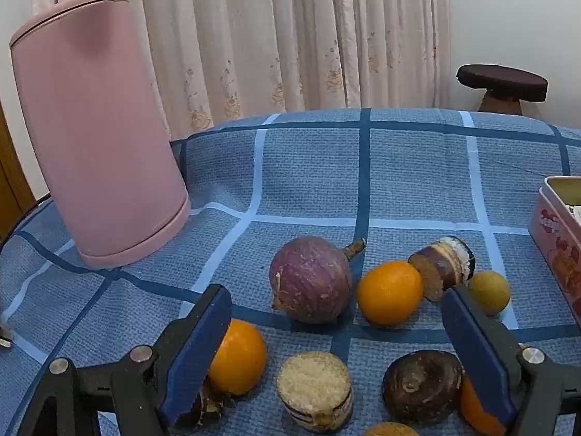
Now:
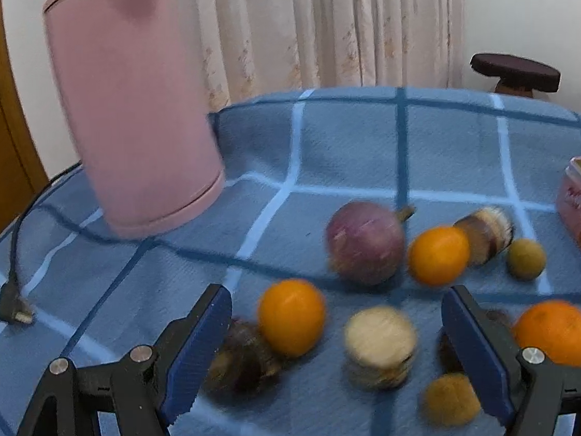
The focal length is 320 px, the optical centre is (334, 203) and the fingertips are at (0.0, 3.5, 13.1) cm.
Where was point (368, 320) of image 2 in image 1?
[302, 365]
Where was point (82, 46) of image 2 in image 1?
[44, 82]
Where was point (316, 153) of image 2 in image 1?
[278, 181]
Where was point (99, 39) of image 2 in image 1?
[59, 75]
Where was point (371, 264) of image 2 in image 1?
[313, 304]
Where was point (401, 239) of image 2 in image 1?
[345, 277]
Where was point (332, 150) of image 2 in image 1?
[294, 177]
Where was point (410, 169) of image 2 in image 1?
[372, 195]
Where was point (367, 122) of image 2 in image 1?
[330, 146]
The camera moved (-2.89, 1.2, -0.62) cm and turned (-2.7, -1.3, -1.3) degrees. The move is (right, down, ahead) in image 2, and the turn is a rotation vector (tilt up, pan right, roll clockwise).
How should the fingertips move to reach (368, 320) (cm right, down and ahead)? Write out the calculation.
Same point in image 1: (302, 365)
Lens distortion: too large to triangulate
Depth ≈ 14.1 cm
Right of the camera ≈ 1.6 cm
Down from the camera ≈ 5.4 cm
Offset = (right, down, depth) - fingertips = (1.6, 5.4, 14.1) - (0.0, 3.5, 13.1) = (1.6, 1.9, 1.0) cm
Would the fingertips close on that exact spot? no
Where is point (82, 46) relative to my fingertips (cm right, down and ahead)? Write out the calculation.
Same point in image 1: (44, 82)
Lens distortion: too large to triangulate
Depth ≈ 15.5 cm
Right of the camera ≈ -18.2 cm
Down from the camera ≈ -11.3 cm
Offset = (right, down, depth) - fingertips = (-18.2, -11.3, 15.5) - (0.0, 3.5, 13.1) = (-18.2, -14.8, 2.4) cm
Would the fingertips close on that exact spot? no
